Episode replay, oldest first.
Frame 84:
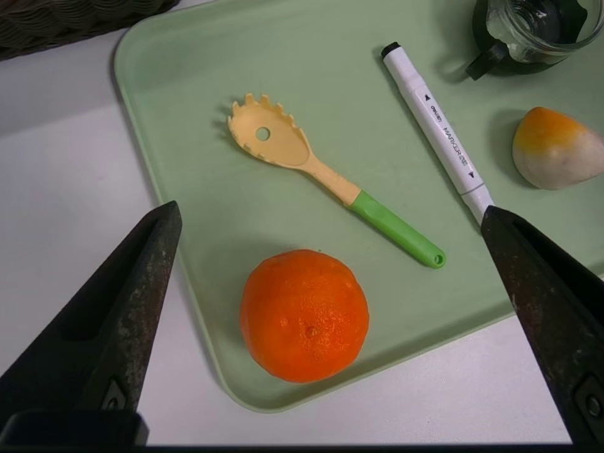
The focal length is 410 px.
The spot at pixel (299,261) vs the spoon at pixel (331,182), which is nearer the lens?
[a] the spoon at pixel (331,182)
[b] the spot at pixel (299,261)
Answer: [b] the spot at pixel (299,261)
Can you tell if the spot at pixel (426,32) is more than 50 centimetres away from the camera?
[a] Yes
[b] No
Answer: [b] No
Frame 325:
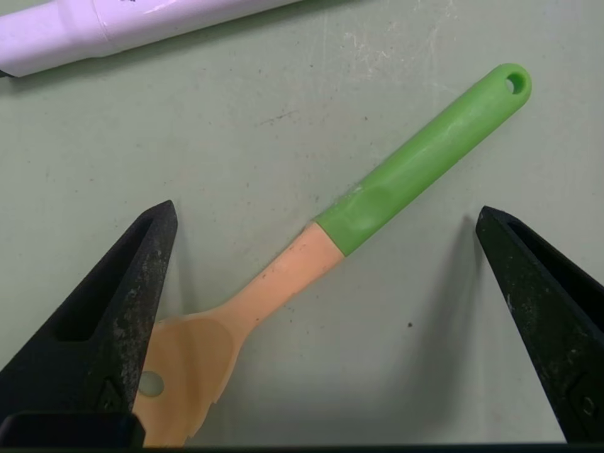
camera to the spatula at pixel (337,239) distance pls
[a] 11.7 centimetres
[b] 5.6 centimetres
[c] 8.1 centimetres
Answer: [a] 11.7 centimetres
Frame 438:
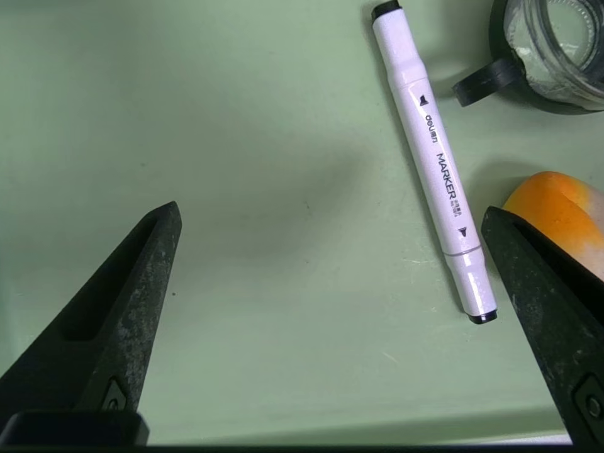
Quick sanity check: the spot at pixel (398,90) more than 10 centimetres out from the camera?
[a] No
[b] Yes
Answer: [b] Yes
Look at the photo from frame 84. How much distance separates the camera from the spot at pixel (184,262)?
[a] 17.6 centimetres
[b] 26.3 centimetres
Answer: [b] 26.3 centimetres
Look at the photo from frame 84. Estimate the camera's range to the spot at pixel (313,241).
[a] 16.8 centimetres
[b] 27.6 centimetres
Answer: [b] 27.6 centimetres
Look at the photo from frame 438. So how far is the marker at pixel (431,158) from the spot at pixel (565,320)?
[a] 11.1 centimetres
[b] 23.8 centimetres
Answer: [a] 11.1 centimetres
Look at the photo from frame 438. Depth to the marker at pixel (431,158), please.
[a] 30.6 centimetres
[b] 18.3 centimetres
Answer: [b] 18.3 centimetres
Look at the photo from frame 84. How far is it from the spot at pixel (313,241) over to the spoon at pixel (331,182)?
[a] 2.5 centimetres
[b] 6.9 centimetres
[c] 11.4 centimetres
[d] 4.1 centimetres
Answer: [d] 4.1 centimetres
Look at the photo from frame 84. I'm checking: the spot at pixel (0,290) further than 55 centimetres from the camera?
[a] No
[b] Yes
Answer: [a] No
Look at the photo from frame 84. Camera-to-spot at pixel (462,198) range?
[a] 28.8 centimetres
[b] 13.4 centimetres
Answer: [a] 28.8 centimetres
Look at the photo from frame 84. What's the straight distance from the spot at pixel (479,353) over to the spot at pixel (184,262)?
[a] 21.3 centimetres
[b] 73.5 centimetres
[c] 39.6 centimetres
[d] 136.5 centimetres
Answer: [a] 21.3 centimetres
